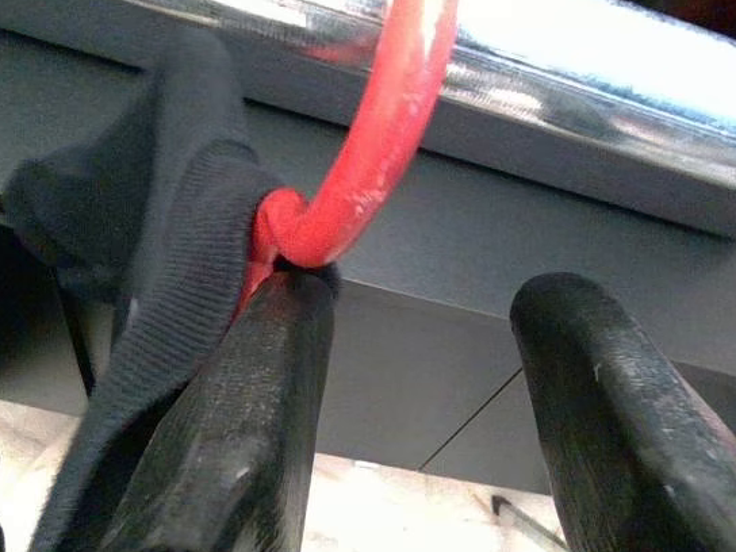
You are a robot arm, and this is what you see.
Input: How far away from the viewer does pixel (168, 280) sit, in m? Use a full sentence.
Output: Pixel (168, 280) has a depth from the camera of 0.094 m.
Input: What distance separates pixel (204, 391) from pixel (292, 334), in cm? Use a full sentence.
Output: Pixel (292, 334) lies at a distance from pixel (204, 391) of about 1.4 cm.
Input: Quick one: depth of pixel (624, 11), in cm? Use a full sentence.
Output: From the viewpoint of this photo, pixel (624, 11) is 6.6 cm away.
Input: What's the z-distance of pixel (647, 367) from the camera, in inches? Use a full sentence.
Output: From the viewpoint of this photo, pixel (647, 367) is 2.5 in away.
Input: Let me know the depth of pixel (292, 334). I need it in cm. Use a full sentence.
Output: In this image, the depth of pixel (292, 334) is roughly 7.2 cm.
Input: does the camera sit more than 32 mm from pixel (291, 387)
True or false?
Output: true
